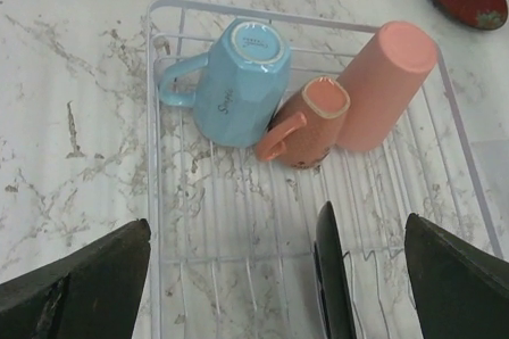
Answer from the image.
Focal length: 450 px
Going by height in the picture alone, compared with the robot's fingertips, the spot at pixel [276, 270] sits lower.
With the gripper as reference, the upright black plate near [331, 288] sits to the right.
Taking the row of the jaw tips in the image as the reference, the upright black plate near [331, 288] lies below it.
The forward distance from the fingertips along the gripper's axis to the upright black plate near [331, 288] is 2.2 in.
